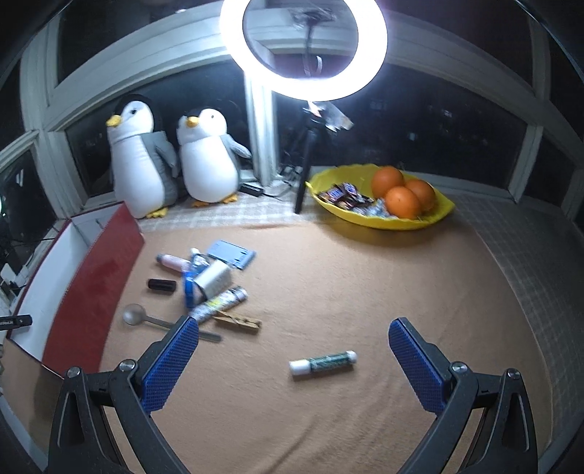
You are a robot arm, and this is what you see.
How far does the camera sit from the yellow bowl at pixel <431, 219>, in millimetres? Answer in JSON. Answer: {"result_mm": 377}
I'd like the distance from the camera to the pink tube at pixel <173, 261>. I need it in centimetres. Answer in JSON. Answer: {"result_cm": 32.2}
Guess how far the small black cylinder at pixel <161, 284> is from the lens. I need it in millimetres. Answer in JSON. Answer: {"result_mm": 296}
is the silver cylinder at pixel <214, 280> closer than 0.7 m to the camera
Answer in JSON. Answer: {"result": true}
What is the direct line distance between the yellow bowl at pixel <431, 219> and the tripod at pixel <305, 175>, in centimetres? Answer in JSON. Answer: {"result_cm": 26.0}
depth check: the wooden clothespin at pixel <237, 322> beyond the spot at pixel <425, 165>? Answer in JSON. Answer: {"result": false}
